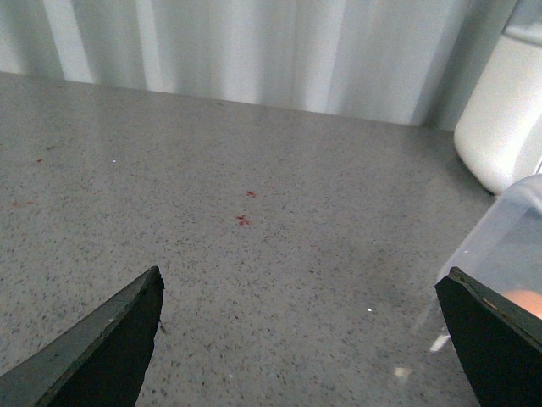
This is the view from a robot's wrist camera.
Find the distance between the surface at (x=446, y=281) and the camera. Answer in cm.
Approximately 9.7 cm.

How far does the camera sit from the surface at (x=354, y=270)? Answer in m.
Looks like 0.285 m.

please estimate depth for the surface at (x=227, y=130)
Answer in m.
Around 0.525 m.

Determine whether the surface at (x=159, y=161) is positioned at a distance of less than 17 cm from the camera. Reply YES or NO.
NO

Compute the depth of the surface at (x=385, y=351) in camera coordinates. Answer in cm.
The depth is 22.3 cm.

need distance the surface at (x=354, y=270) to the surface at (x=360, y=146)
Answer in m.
About 0.285 m.

